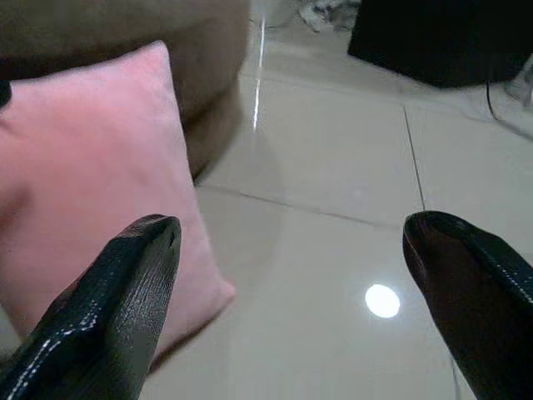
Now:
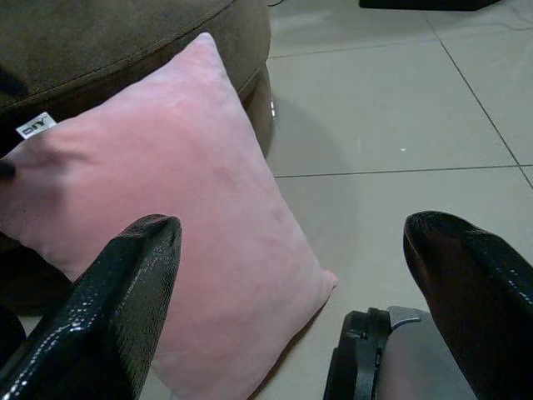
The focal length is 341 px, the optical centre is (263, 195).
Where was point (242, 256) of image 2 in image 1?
hidden
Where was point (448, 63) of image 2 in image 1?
[402, 128]
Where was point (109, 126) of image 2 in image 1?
[38, 104]
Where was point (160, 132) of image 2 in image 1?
[88, 122]
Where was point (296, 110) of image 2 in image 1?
[257, 131]
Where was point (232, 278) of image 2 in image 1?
hidden
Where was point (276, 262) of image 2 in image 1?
hidden
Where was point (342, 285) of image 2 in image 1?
[242, 303]
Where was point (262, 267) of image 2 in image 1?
hidden
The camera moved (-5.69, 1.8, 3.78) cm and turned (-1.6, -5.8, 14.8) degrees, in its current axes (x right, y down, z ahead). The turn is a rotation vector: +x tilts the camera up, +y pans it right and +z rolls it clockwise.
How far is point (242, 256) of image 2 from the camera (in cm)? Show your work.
Same point in image 1: hidden, so can't triangulate
Estimated depth ≈ 34.6 cm
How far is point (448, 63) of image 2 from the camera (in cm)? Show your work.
Same point in image 1: (402, 128)
Lens distortion: small
Corrected for the turn = (402, 128) rotated by (1.6, 5.8, -14.8) degrees = (420, 75)
Shift in x = 420 - 448 = -28 px
Pixels from centre = 420 - 263 = 157 px
Depth = (focal length · move right - pixels from centre · move ahead) / shift = (341 · (-5.69) - 157 · 3.78) / (-28) = (-1940.29 - 593.46) / (-28) = -2533.75 / (-28) = 90.5 cm
